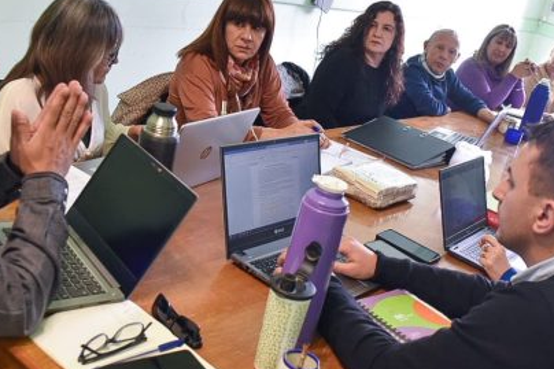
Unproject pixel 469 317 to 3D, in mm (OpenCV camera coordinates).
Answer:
(336, 231, 1073)

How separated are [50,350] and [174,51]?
306cm

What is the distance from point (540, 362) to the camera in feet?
3.33

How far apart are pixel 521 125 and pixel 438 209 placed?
1546 mm

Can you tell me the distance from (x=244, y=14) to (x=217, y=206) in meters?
0.98

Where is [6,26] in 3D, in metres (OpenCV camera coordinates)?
(-1.27, -0.74, 2.97)

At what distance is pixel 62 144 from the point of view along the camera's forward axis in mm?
1218

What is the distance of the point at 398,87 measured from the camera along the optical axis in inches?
128

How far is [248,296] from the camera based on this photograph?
1.35 metres

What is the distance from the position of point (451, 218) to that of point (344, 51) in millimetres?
1449

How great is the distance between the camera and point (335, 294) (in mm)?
1261

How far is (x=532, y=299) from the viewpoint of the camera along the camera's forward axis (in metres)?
1.04

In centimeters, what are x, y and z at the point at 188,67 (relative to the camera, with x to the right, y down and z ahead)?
(-34, -45, 243)

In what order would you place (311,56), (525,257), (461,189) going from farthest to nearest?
(311,56)
(461,189)
(525,257)

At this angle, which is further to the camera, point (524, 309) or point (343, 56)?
point (343, 56)

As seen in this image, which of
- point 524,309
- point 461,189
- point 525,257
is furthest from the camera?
point 461,189

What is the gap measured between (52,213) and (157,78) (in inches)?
59.2

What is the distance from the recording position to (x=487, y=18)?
7.04 meters

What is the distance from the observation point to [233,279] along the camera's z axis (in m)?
1.42

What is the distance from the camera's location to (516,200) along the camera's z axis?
1.24 metres

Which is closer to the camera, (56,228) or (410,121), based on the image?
(56,228)

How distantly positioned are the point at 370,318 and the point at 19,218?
0.68 metres

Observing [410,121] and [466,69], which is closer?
[410,121]
